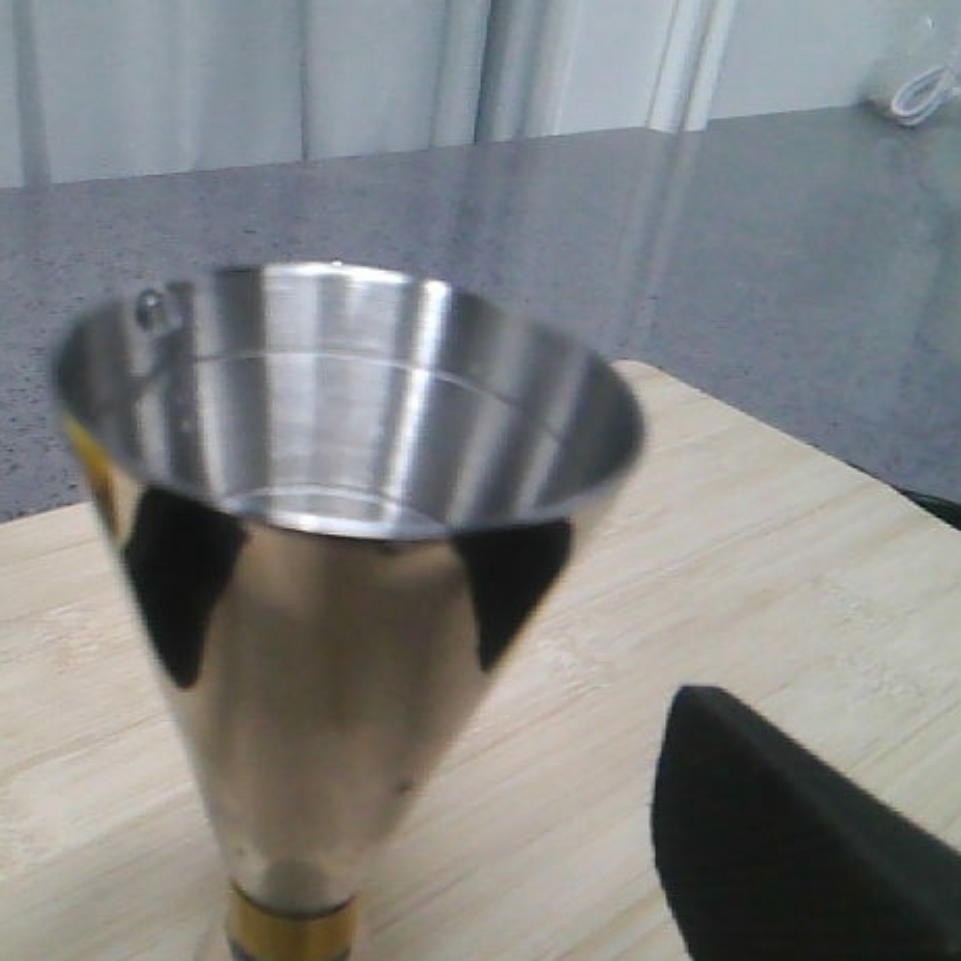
The jigger appears at a camera distance of 98 mm.
Relative to the jaws, the side-to-side position of the jigger is 2 mm to the right.
Relative to where the jaws point in the wrist view, the jigger is 36 mm up.
